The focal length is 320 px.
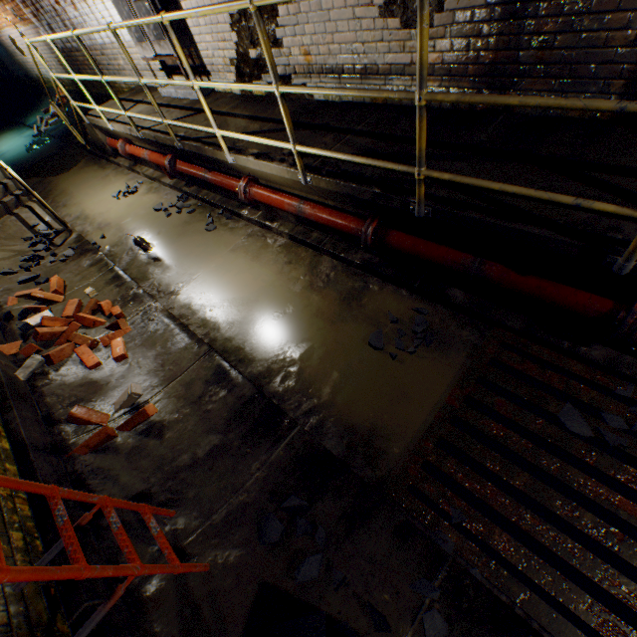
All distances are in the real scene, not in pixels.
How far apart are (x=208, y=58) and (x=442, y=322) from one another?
209 inches

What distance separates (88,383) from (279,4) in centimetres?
444

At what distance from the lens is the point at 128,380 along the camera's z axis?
307 cm

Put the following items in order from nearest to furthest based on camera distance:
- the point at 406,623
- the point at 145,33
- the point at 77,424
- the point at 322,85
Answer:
the point at 406,623 → the point at 77,424 → the point at 322,85 → the point at 145,33

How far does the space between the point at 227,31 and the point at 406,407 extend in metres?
5.22

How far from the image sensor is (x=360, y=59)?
3.35m

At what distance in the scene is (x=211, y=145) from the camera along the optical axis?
401cm

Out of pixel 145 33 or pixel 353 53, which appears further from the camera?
pixel 145 33

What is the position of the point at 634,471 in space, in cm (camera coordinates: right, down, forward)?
(192, 93, 193)

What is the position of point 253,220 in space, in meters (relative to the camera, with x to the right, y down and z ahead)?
(-0.91, -1.36, 4.43)

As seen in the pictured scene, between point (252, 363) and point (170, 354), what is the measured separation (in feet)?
2.85

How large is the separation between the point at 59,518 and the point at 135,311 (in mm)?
2830

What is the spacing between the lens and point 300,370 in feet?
9.62

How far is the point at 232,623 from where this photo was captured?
5.63 ft

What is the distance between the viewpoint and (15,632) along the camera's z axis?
1.36 m

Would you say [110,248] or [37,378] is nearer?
[37,378]

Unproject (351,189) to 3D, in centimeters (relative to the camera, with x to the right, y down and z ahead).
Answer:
(29, -113, 279)

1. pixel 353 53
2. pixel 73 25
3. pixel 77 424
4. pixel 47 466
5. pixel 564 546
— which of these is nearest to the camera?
pixel 564 546

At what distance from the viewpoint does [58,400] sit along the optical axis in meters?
2.81

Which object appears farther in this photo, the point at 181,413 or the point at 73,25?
the point at 73,25

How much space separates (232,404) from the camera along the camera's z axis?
8.96 ft

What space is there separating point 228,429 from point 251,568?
3.17 ft

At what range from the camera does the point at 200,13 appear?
2.46m
